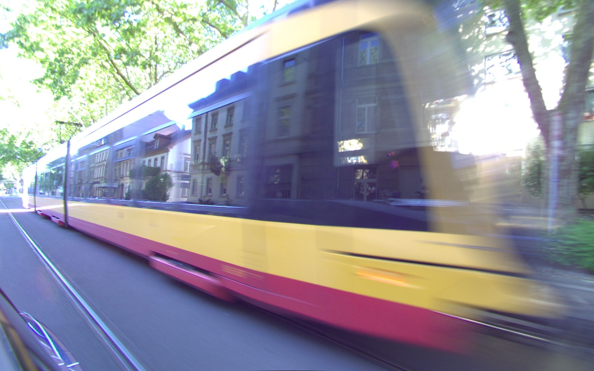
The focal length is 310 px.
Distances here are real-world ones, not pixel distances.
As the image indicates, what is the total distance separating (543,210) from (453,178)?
1.53 ft

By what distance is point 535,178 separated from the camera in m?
1.74

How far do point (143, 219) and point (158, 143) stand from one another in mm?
1335

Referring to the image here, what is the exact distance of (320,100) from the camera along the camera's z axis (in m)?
2.74

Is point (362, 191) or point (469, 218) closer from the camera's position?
point (469, 218)

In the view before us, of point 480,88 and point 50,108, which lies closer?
point 480,88

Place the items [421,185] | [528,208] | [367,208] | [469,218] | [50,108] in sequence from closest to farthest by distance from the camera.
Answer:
[528,208]
[469,218]
[421,185]
[367,208]
[50,108]

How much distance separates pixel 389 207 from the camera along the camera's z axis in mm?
2121

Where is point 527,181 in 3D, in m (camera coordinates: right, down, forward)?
(1.30, -0.02, 1.71)

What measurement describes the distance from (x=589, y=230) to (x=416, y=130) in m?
1.01

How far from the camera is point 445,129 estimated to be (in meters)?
2.01

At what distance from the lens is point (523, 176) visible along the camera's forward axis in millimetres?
1751

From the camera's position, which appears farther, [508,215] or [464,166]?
[464,166]

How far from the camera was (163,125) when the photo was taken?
190 inches

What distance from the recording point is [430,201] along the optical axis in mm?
1952

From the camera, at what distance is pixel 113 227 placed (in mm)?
6513

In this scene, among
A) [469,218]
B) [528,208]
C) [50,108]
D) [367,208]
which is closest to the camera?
[528,208]

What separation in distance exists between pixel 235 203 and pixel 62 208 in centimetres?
1061

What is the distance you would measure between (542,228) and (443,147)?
67cm

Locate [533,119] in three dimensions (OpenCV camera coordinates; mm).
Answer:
(1356, -355, 1737)

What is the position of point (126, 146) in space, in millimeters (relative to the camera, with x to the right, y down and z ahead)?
(-3254, -730, 6073)

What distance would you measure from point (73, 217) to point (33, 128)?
3876 centimetres

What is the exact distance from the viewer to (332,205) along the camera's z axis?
2415 mm
